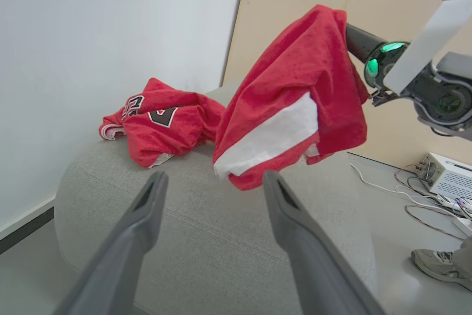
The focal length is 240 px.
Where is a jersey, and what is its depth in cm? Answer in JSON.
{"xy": [159, 129], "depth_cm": 39.9}
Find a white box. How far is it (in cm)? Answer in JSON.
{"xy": [457, 180], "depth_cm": 118.7}
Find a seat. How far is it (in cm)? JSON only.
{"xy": [189, 251], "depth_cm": 34.0}
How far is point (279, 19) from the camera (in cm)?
132.7
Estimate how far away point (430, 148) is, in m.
1.374
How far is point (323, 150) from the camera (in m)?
0.283
